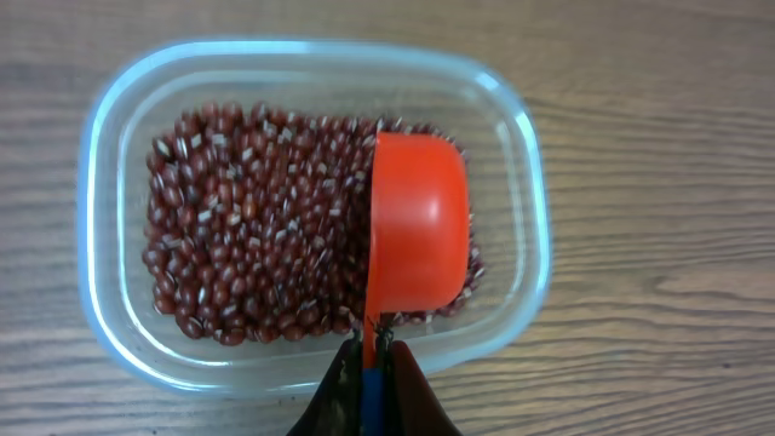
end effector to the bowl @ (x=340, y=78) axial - 154 mm
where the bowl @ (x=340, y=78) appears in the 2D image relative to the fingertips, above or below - above
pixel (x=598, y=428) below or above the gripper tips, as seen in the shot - below
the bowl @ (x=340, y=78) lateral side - left
